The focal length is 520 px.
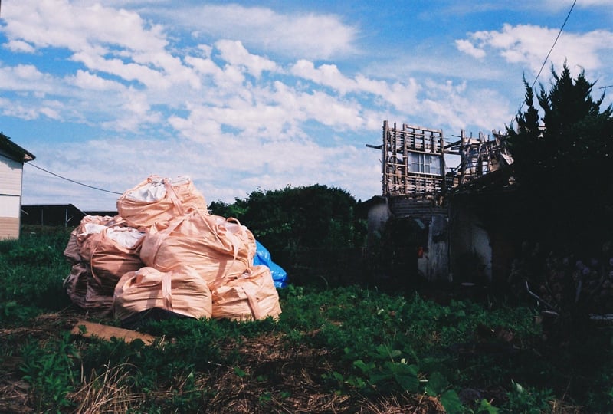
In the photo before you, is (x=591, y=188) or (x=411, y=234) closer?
(x=591, y=188)

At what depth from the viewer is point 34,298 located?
6516 millimetres

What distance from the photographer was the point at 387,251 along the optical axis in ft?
32.4

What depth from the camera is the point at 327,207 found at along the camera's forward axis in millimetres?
12867

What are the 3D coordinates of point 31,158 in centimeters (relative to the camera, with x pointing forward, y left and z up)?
(1731, 913, 161)

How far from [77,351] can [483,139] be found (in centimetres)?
1980

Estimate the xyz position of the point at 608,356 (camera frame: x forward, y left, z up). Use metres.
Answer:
(4.19, -2.42, -1.20)

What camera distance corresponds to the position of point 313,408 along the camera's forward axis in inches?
122

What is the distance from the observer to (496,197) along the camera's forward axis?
9.73 metres

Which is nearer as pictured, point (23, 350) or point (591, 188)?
point (23, 350)

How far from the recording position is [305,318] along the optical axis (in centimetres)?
582

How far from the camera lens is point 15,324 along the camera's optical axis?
5.08 m

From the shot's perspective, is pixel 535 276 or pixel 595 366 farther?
pixel 535 276

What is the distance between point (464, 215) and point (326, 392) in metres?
7.59

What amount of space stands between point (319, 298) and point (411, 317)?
6.11 feet

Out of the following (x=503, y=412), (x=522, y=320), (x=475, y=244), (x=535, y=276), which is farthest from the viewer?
(x=475, y=244)

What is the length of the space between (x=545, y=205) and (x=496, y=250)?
2.26 metres

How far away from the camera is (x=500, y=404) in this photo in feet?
11.4

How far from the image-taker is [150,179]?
706 cm

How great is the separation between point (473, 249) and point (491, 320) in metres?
4.19

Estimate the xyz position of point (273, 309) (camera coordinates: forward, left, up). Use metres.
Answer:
(5.98, 0.37, -1.17)

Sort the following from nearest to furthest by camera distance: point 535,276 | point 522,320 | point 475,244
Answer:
point 522,320 → point 535,276 → point 475,244

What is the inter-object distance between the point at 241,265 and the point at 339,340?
1882 millimetres
